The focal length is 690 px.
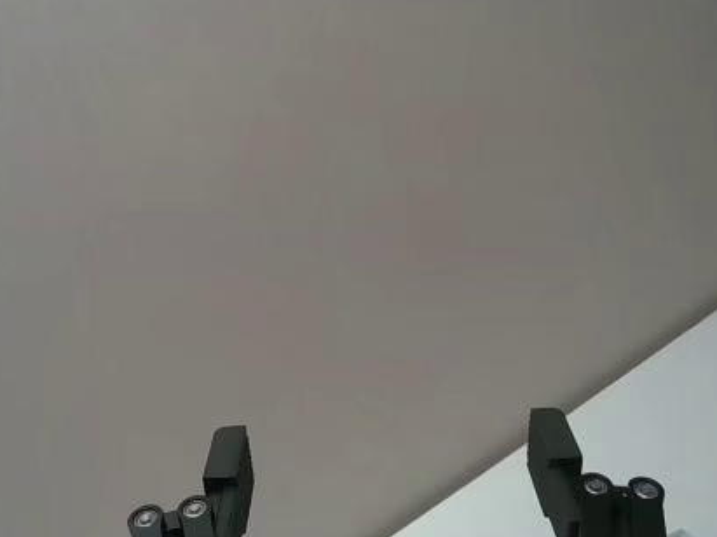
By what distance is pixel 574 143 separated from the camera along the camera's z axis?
1.431 ft

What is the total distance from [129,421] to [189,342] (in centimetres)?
4.6

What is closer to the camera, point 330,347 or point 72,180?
point 72,180

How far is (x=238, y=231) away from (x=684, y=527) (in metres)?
0.247

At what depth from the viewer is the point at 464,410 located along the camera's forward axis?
43.9cm

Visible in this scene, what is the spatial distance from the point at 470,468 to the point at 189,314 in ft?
0.718

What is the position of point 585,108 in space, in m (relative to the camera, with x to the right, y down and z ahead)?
(0.145, -0.102, 0.434)

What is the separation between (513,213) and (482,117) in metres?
0.066

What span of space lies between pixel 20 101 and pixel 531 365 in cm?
34.1

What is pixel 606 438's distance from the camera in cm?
37.0

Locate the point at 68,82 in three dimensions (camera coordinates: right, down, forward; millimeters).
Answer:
(-123, -79, 283)

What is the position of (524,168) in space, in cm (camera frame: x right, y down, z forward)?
(10.1, -6.2, 41.8)

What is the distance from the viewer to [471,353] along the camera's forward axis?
433mm

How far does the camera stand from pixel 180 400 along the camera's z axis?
345mm

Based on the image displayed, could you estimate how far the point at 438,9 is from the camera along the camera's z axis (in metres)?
0.362

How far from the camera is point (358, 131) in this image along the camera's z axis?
35.6cm

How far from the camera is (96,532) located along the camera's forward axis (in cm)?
34.0

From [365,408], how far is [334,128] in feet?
0.533

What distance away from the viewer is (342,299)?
1.235 feet

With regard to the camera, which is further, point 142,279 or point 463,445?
point 463,445
